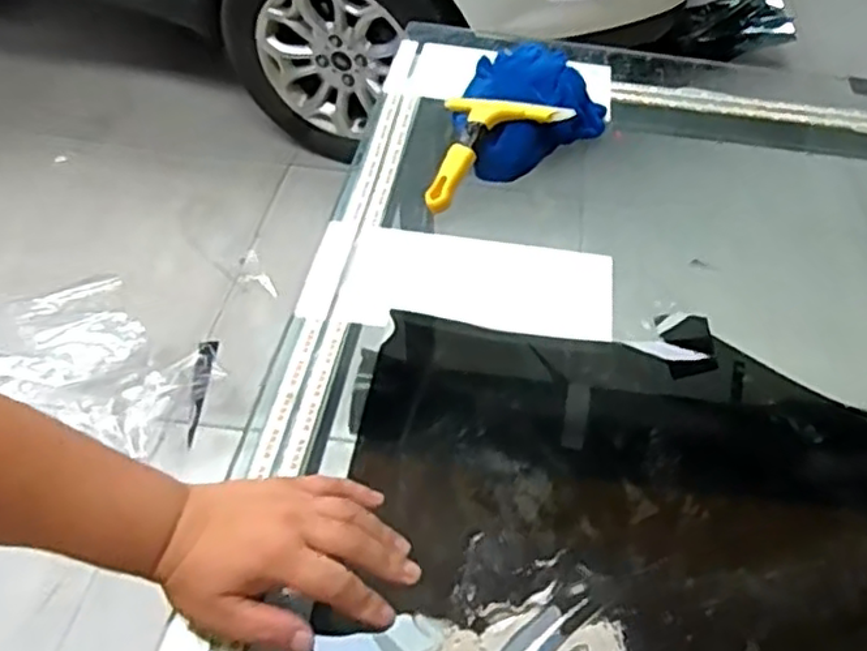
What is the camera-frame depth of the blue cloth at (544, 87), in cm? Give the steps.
Opposite edges: (464, 95), (590, 96)
Real size across the view ≈ 13.4 cm
Size in the image = √((590 - 464)² + (96 - 95)²) = 126 px
Focal length ≈ 780 px
Distance = focal length × real size / size in the image = 780 × 13.4 / 126 = 83.0 cm
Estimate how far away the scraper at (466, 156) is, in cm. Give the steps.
Opposite edges: (429, 213), (570, 109)
Real size across the view ≈ 16.8 cm
Size in the image = √((570 - 429)² + (213 - 109)²) = 175 px
Distance = focal length × real size / size in the image = 780 × 16.8 / 175 = 74.9 cm
